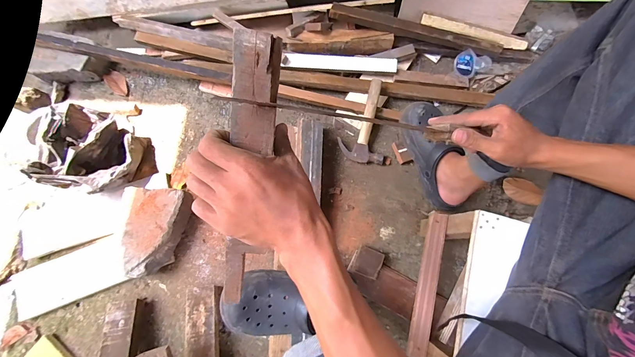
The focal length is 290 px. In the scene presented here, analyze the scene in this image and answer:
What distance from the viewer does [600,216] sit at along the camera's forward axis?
1.186 ft

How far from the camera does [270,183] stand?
25.0 centimetres

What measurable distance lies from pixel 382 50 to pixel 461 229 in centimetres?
52.8

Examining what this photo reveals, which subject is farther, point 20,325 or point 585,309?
point 20,325

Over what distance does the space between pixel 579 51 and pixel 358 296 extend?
0.482 metres

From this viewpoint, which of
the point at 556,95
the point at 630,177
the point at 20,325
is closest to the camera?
the point at 630,177

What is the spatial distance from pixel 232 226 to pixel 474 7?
34.97 inches

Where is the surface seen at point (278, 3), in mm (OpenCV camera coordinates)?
(-107, -477, 791)

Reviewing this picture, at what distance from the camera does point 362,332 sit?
0.242m

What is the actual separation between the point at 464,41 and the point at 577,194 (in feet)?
1.887

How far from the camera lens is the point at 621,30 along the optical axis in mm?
379

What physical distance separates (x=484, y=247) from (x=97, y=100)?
1034mm

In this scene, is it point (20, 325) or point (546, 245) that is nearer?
point (546, 245)

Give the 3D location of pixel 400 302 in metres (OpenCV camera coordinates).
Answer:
(0.193, 0.286, 0.672)

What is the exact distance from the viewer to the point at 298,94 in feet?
2.488

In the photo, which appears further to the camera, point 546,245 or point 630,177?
point 546,245

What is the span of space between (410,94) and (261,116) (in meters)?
0.624

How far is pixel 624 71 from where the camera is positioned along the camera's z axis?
1.176 feet

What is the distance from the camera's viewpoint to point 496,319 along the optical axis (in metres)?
0.383

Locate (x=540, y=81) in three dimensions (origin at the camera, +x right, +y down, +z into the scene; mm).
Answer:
(367, -160, 477)

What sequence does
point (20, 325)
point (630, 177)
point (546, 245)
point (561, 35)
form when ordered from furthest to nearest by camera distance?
point (561, 35), point (20, 325), point (546, 245), point (630, 177)

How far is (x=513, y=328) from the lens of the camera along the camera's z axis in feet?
1.108

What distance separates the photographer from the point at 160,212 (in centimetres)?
65.6
